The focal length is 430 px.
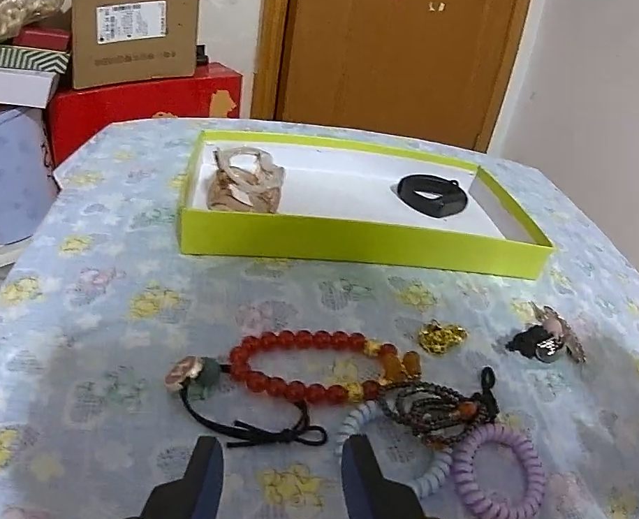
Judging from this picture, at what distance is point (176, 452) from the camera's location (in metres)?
0.157

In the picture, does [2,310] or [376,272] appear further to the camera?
[376,272]

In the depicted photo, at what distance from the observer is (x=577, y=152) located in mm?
1240

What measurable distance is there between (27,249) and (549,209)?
1.730 ft

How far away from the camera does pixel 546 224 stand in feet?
1.400

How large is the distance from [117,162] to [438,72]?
3.680 feet

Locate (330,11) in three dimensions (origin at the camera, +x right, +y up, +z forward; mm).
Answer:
(41, 627, 950)

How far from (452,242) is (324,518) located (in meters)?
0.204

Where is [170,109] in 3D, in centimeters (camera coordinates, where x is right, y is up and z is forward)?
(-29.1, 31.4, 79.7)

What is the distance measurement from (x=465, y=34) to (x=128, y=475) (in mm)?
1411

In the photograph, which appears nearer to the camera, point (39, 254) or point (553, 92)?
point (39, 254)

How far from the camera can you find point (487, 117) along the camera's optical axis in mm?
1424

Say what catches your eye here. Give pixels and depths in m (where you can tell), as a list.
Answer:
- lime-green tray [357,248]: 0.282 m
- black hair tie [247,432]
- red bead bracelet [315,367]
- wooden door [399,3]: 1.014 m
- black band [430,197]
- purple coil tie [496,475]

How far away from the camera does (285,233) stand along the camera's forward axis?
0.878 feet

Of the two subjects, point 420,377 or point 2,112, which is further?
point 2,112

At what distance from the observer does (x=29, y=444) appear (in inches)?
5.55

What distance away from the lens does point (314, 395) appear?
0.187 meters

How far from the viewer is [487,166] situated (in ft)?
1.758
